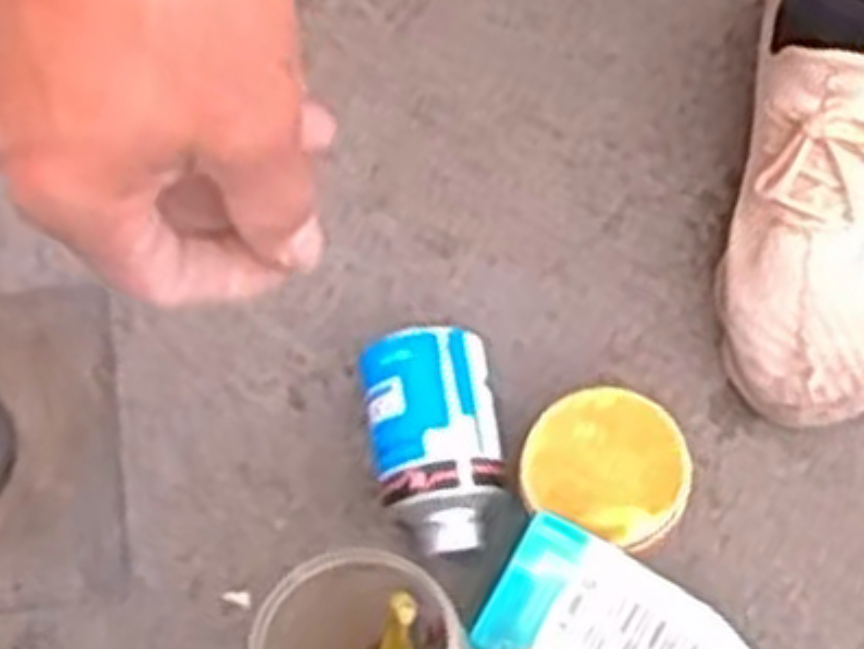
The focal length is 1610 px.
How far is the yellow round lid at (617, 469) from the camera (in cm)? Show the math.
Edges: (528, 430), (688, 500)
True span ≈ 8.7 cm
Apparent span = √((688 − 528)² + (500 − 430)²) = 175 px
Depth = focal length × true span / apparent span = 1610 × 8.7 / 175 = 80.0 cm
